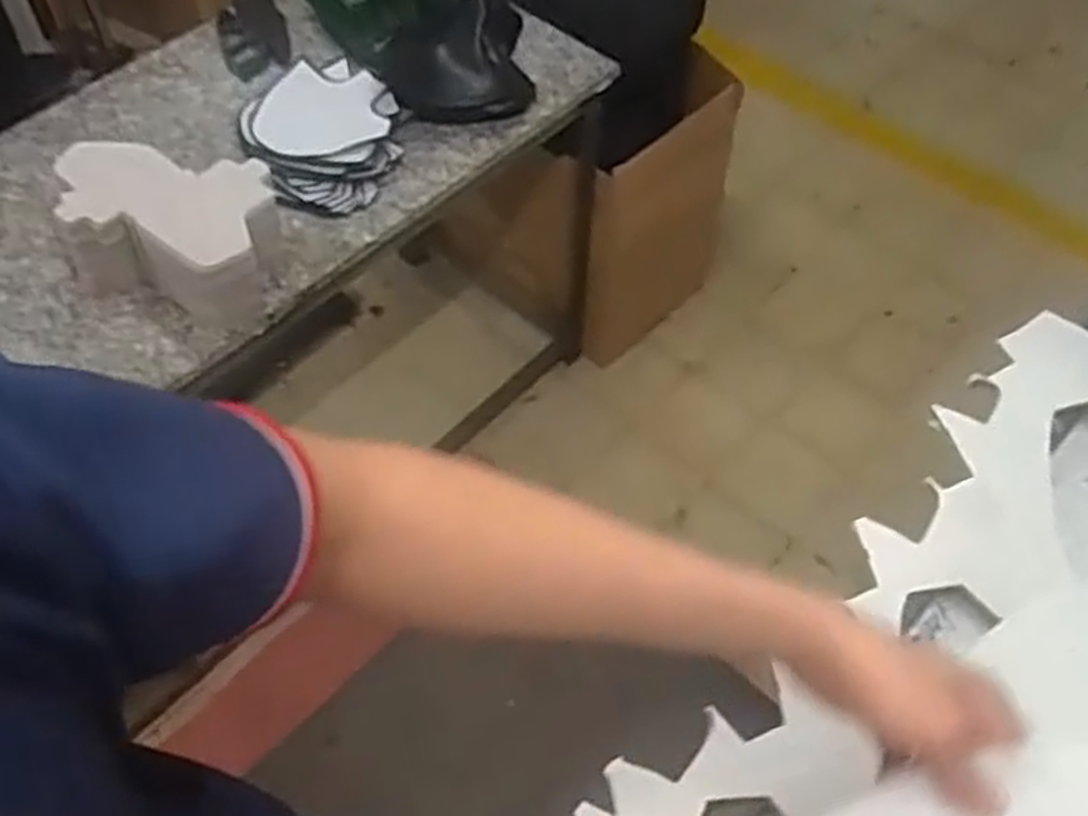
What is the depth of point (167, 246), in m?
1.21
